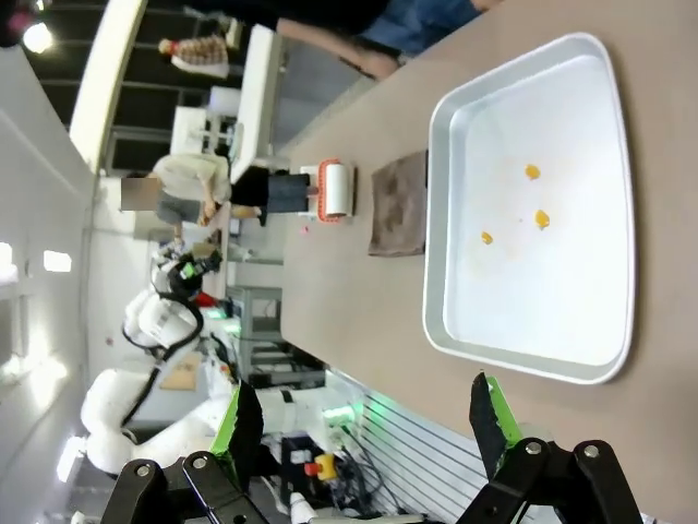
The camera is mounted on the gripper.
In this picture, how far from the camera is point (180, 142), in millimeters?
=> I'd say 4752 millimeters.
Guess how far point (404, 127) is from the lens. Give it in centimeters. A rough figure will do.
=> That's 66 centimeters.
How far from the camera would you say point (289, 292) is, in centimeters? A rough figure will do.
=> 116 centimeters from the camera.
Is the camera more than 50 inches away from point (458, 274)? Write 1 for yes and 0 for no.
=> 0
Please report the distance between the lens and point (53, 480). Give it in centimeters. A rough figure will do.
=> Point (53, 480) sits about 270 centimeters away.
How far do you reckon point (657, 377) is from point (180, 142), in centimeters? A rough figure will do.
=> Close to 542 centimeters.
